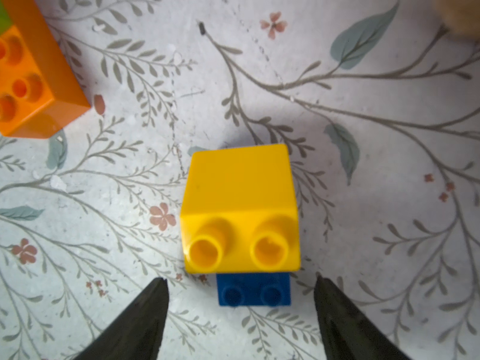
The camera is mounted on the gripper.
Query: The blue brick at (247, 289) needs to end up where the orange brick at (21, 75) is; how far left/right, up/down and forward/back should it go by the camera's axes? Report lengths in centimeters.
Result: left 9.7 cm, up 8.3 cm, forward 0.4 cm
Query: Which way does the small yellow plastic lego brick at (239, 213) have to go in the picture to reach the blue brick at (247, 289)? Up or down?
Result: down
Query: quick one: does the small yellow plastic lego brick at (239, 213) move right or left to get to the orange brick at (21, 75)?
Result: left
